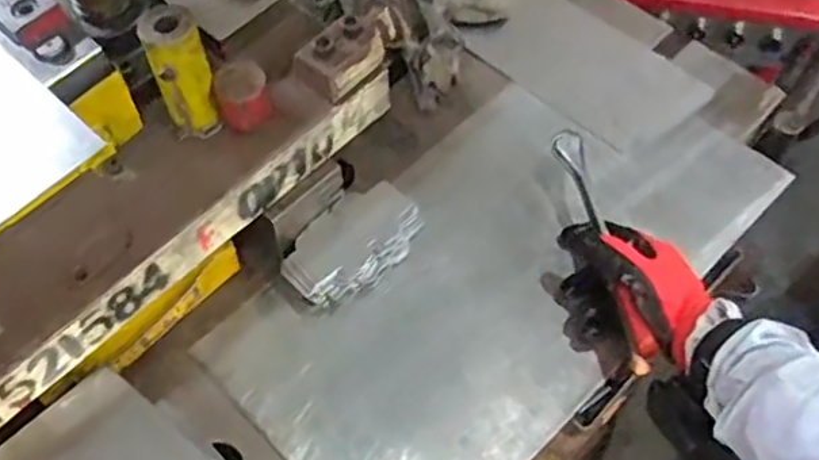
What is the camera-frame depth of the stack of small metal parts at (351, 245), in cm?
69.3
